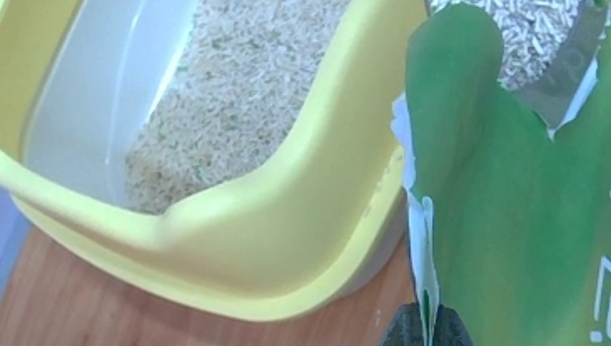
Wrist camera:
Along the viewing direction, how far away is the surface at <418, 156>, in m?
0.145
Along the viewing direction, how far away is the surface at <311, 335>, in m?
0.460
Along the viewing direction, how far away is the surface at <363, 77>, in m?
0.345
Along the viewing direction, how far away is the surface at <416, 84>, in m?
0.159
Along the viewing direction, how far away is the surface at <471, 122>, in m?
0.166
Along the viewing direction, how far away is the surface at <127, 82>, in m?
0.560
